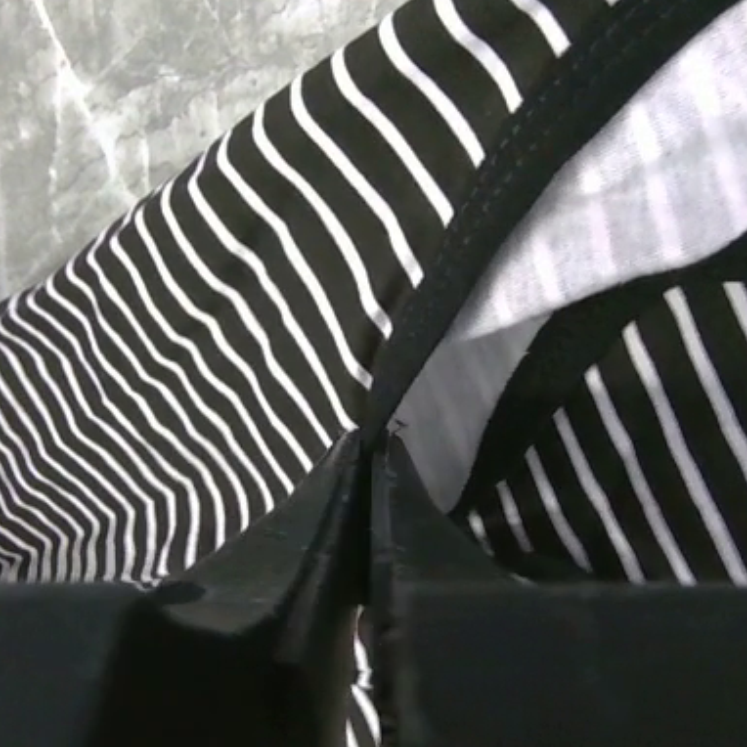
how far away is the striped cloth at x=139, y=401 from the camera in this shot
A rough figure will do.
Approximately 20 centimeters.
pointing line of jaws within 4.6 centimeters of the striped cloth at x=139, y=401
Write 1 for yes and 0 for no.
0
